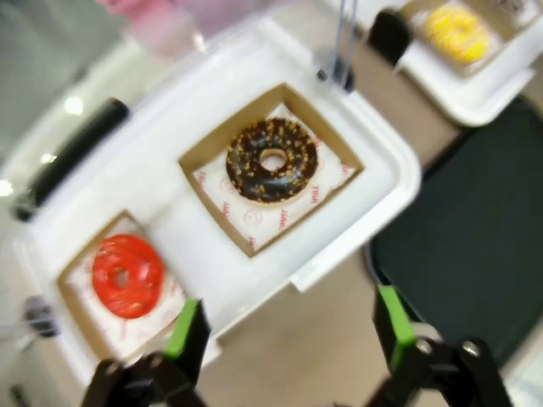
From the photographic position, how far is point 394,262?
0.306 metres

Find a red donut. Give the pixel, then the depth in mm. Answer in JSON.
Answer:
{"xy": [128, 275], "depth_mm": 290}

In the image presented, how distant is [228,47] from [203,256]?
0.270 meters

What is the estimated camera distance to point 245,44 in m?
0.365

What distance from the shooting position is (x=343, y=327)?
0.298 metres

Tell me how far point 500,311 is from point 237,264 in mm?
320

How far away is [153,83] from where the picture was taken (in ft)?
1.207

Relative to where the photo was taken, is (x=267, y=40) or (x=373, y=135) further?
(x=267, y=40)

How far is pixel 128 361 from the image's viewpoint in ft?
0.979

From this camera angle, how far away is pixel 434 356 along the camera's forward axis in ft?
0.288

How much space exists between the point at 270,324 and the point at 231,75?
296 millimetres

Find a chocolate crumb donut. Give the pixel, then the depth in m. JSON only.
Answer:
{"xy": [271, 160], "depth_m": 0.314}

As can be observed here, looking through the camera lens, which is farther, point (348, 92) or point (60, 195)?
point (60, 195)

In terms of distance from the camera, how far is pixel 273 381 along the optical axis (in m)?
0.294

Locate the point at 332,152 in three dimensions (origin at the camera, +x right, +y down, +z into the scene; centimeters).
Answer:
(6.5, -5.9, 31.9)

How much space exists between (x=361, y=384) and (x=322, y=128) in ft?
0.914

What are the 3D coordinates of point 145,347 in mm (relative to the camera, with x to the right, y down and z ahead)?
(-140, 155, 298)

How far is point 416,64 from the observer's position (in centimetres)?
32.0

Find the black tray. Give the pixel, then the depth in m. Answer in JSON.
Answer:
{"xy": [475, 238], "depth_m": 0.301}

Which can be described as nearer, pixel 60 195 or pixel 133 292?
pixel 133 292
